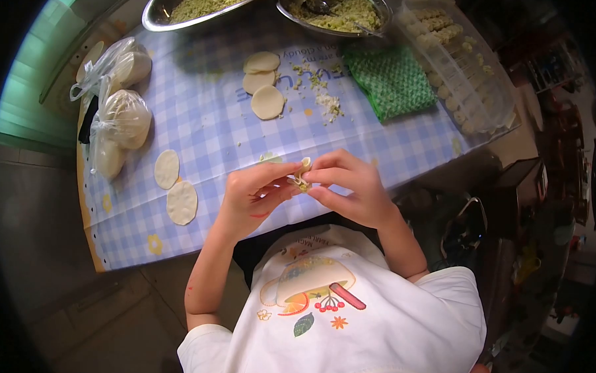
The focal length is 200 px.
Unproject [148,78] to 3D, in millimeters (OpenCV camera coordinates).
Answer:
(-293, -209, 272)

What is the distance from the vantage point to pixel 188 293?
21.9cm

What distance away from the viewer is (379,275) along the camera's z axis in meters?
0.226

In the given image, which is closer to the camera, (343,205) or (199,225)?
(343,205)

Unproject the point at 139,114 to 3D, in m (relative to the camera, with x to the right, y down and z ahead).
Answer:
(-0.259, -0.116, 0.240)

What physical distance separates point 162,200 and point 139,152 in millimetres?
99

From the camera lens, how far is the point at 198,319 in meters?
0.219

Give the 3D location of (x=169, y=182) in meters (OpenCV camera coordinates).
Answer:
(-0.196, -0.006, 0.265)

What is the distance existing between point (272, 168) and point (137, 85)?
360mm

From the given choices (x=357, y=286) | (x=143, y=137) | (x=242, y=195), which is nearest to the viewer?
(x=242, y=195)

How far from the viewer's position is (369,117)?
10.82 inches

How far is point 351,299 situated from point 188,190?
0.858ft

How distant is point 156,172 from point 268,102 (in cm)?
20.8

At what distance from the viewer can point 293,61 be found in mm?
275

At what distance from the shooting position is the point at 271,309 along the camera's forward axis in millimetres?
218

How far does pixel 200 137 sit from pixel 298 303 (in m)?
0.266

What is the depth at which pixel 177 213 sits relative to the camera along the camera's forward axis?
0.865 ft

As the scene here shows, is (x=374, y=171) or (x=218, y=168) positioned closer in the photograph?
(x=374, y=171)

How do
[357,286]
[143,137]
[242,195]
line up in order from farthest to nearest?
[143,137], [357,286], [242,195]

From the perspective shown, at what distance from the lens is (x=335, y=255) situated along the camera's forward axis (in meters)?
0.293

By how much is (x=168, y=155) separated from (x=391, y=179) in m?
0.338

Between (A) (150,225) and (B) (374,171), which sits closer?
(B) (374,171)

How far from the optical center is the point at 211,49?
27.6cm
